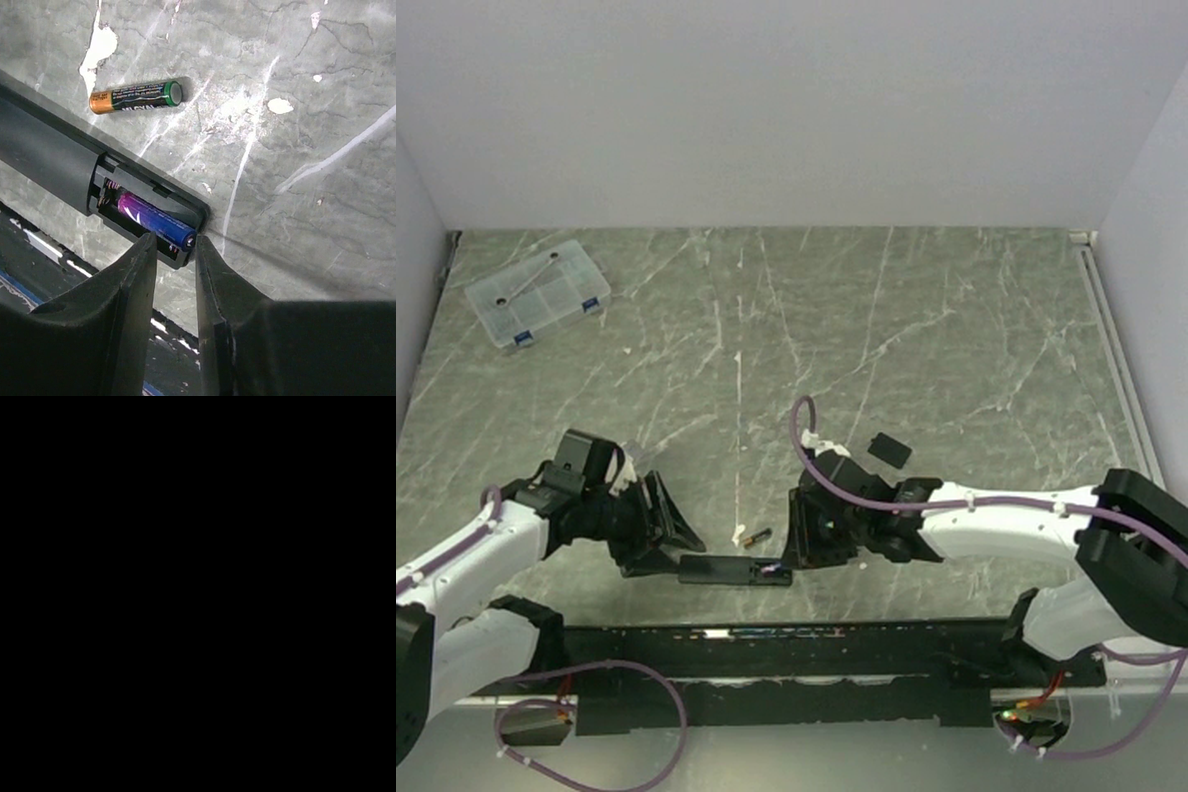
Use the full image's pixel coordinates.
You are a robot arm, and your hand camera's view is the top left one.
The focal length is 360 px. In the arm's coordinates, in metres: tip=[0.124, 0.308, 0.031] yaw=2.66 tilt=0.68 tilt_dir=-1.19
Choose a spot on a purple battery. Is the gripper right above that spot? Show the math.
Purple battery: pixel (158, 218)
Going straight down, the gripper lands at: (181, 234)
Offset right in the image: about -0.013 m
Offset up in the image: about 0.004 m
Image right, in the arm's axes = (cos(yaw), sin(yaw)) = (cos(2.66), sin(2.66)) = (-0.886, 0.463)
Image up, in the arm's axes = (-sin(yaw), cos(yaw)) = (-0.463, -0.886)
Move = offset right * image right + offset up * image up = -0.013 * (-0.886, 0.463) + 0.004 * (-0.463, -0.886) = (0.010, -0.010) m
Goal = tip + move = (0.124, 0.308) + (0.010, -0.010) = (0.134, 0.298) m
Length of the move = sqrt(0.010^2 + (-0.010)^2) = 0.014 m
Lined up (within 0.02 m)? 0.014 < 0.02, so yes
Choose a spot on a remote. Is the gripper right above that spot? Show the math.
Remote: pixel (30, 144)
Going straight down, the gripper lands at: (181, 234)
Offset right in the image: about -0.089 m
Offset up in the image: about 0.027 m
Image right, in the arm's axes = (cos(yaw), sin(yaw)) = (cos(2.66), sin(2.66)) = (-0.886, 0.463)
Image up, in the arm's axes = (-sin(yaw), cos(yaw)) = (-0.463, -0.886)
Move = offset right * image right + offset up * image up = -0.089 * (-0.886, 0.463) + 0.027 * (-0.463, -0.886) = (0.066, -0.065) m
Goal = tip + move = (0.124, 0.308) + (0.066, -0.065) = (0.190, 0.243) m
Length of the move = sqrt(0.066^2 + (-0.065)^2) = 0.093 m
Lined up (within 0.02 m)? 0.093 >= 0.02, so no
